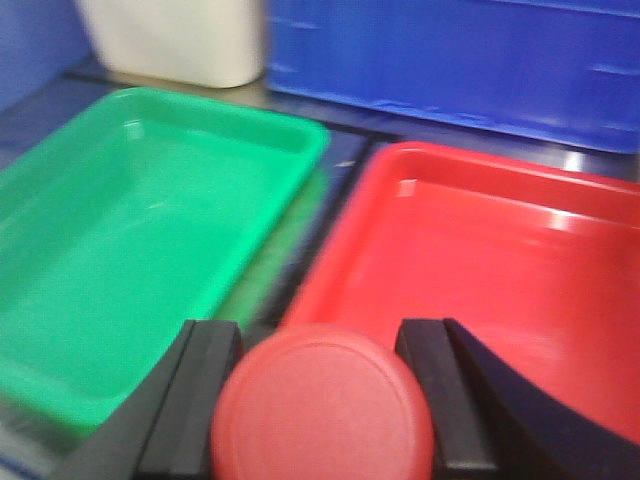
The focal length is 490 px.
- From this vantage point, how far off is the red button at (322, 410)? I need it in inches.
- About 3.2 inches
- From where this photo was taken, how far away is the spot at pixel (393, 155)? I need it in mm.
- About 454 millimetres
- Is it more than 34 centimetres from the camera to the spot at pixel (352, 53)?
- Yes
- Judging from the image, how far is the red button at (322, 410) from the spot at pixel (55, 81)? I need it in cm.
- About 69.1 centimetres
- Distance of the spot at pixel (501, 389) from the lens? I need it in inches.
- About 3.3 inches
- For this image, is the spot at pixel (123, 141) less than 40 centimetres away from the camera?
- No
